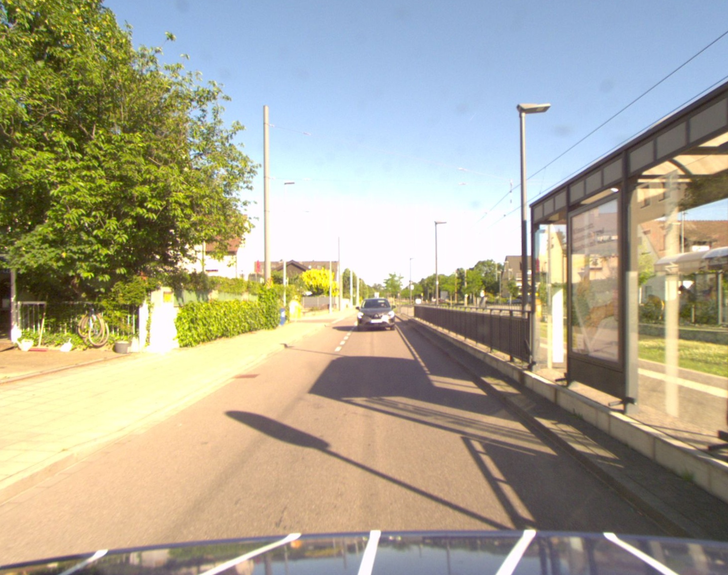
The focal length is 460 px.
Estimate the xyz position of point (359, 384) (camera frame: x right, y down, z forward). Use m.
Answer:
(-0.06, 1.92, 8.93)

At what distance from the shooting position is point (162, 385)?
8.83 metres

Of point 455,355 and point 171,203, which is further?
point 455,355

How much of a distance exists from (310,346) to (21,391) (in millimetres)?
9319

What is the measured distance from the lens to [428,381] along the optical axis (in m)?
8.96

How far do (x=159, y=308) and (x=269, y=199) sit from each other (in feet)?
38.0

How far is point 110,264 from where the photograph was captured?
1104 centimetres

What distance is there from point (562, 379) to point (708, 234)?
163 feet

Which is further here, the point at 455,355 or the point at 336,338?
the point at 336,338

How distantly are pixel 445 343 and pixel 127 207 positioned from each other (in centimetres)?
979

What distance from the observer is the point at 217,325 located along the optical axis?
15.4 m

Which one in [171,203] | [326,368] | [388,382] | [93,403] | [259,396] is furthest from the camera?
[326,368]

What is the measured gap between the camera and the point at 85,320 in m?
11.7

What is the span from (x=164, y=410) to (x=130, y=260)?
18.0 ft

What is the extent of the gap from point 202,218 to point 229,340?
5.48 meters

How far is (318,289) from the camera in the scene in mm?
76456

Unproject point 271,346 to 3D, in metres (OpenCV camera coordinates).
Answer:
(-3.10, 2.00, 15.43)

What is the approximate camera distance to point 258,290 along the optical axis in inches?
836

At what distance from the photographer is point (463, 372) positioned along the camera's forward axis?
9286 mm

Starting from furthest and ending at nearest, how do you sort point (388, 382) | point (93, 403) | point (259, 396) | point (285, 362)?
point (285, 362), point (388, 382), point (259, 396), point (93, 403)

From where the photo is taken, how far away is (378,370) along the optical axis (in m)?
10.5

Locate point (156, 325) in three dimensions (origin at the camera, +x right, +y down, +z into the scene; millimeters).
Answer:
(-5298, 977, 11786)
